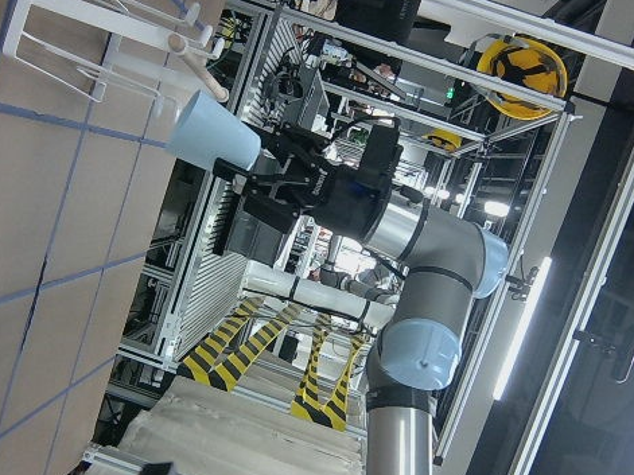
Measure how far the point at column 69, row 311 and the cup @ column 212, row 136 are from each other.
0.504 meters.
